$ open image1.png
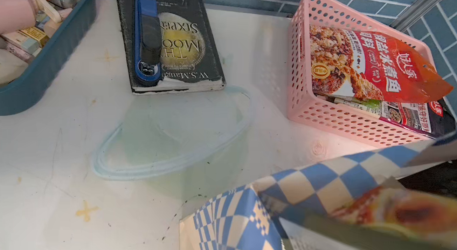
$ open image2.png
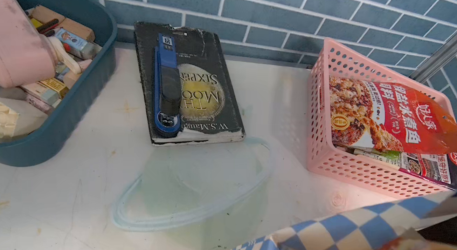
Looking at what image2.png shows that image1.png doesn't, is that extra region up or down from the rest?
Up
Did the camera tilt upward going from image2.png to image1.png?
No
